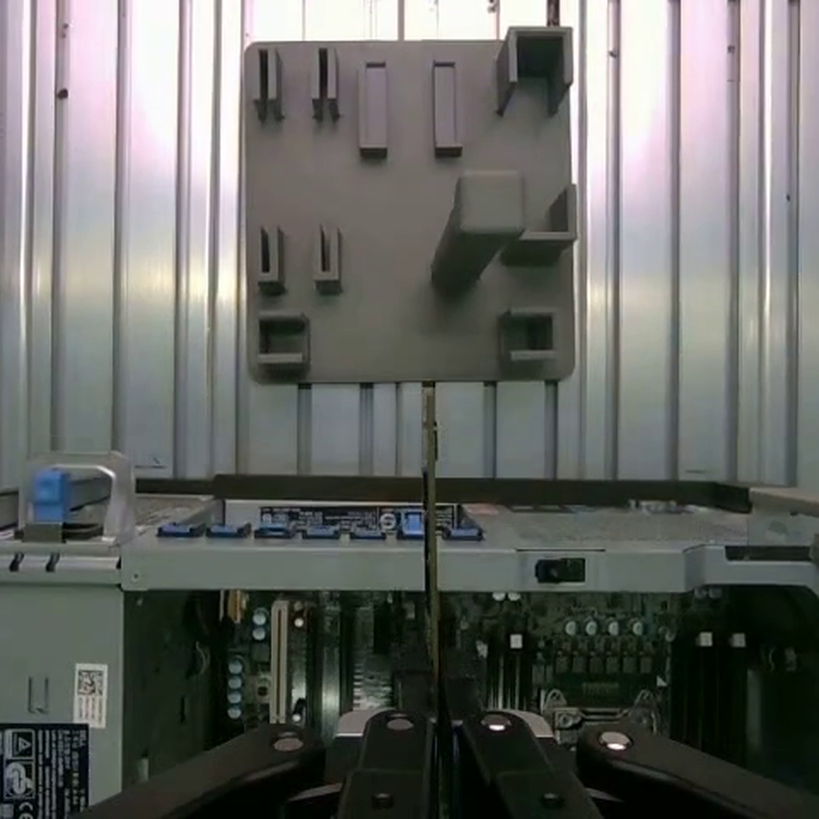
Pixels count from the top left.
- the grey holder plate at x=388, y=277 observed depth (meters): 0.428
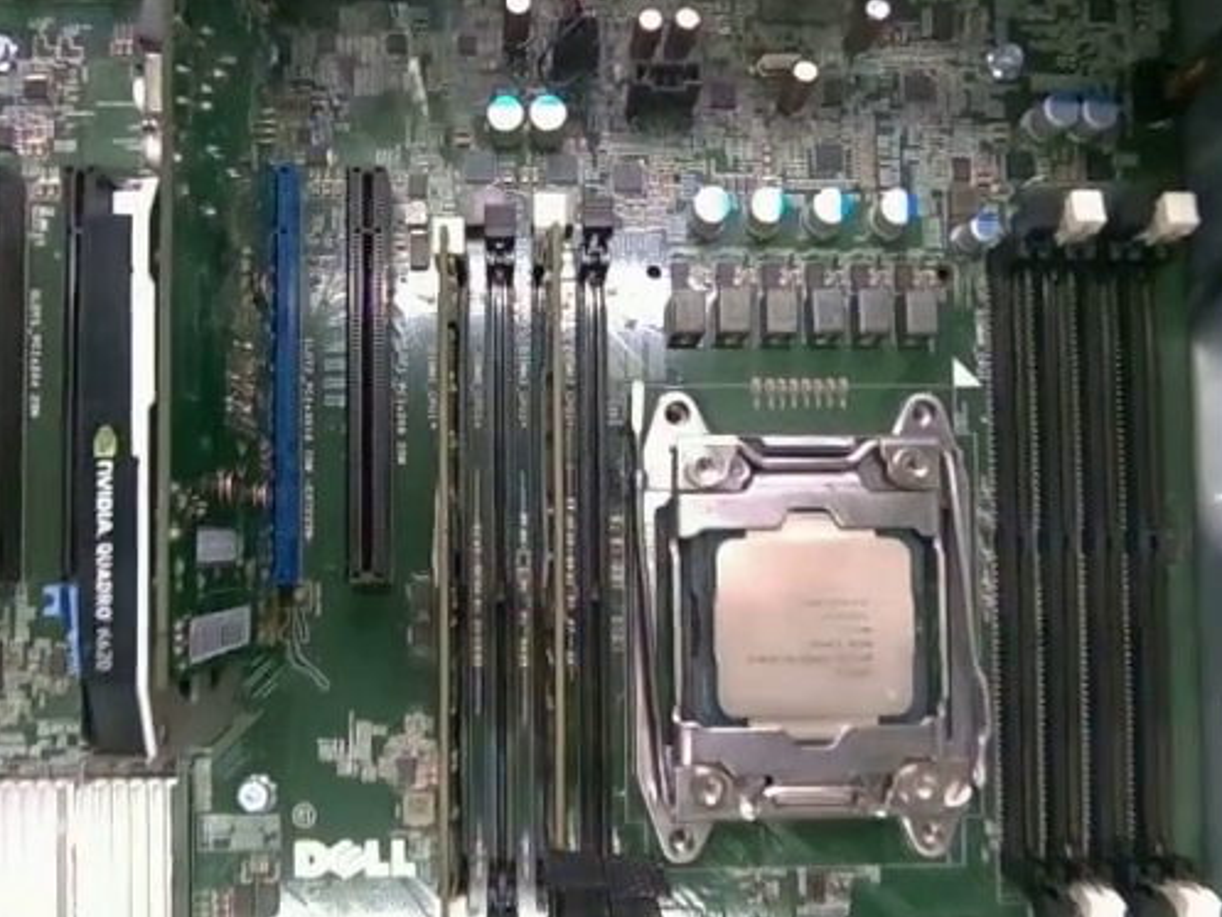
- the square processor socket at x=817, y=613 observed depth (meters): 0.209
